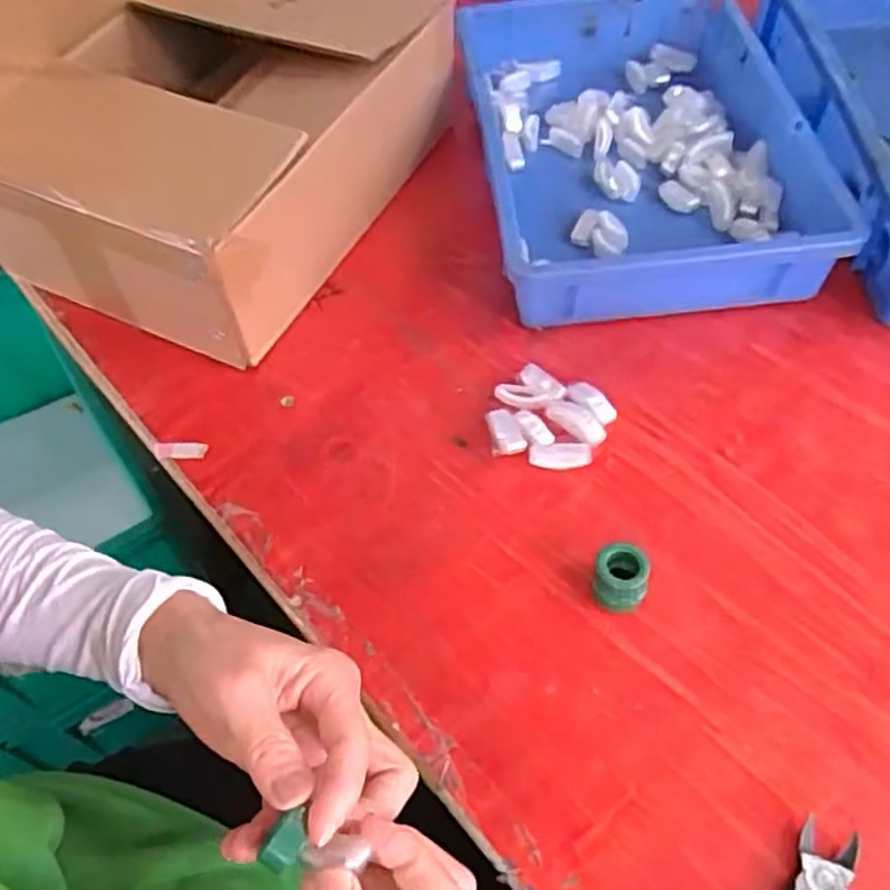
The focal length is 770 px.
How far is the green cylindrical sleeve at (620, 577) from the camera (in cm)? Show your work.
Edge pixels: (620, 542), (620, 613)
True size ≈ 4.2 cm
Size in the image = 613 − 542 = 71 px
Depth = focal length × true size ÷ size in the image = 770 × 4.2 ÷ 71 = 45.5 cm
